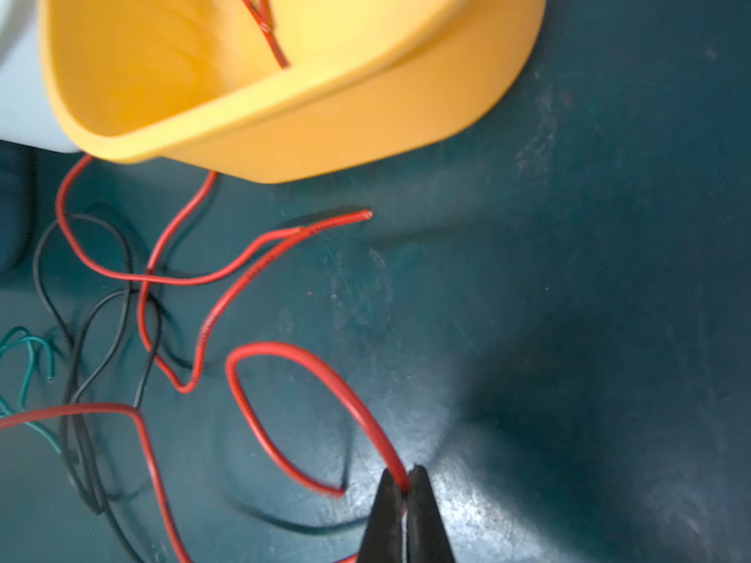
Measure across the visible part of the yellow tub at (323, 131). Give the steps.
Physical size ≈ 14.4 cm
Opposite edges: (47, 91), (505, 91)
Size in pixels = 505 − 47 = 458 px
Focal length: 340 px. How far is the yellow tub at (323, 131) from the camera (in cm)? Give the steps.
Depth = focal length × physical size / size in pixels = 340 × 14.4 / 458 = 10.7 cm
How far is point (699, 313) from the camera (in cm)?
9.5
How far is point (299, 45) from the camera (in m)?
0.150
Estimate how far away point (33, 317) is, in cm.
23.9
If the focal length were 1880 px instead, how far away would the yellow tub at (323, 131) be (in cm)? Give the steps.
Depth = focal length × physical size / size in pixels = 1880 × 14.4 / 458 = 59.1 cm
